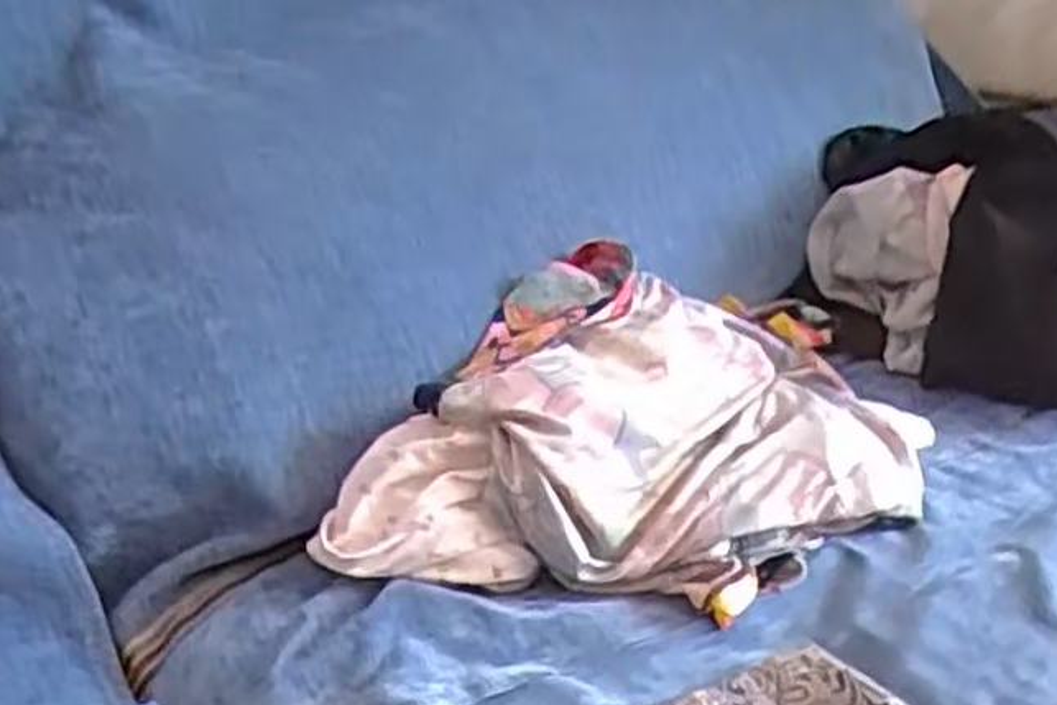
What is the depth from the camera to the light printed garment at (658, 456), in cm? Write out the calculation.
Edges: (326, 512), (923, 512)
True size across the line of sight ~ 31.7 cm
Size in the image = 923 - 326 = 597 px
Focal length ~ 1190 px
Depth = focal length * true size / size in the image = 1190 * 31.7 / 597 = 63.2 cm
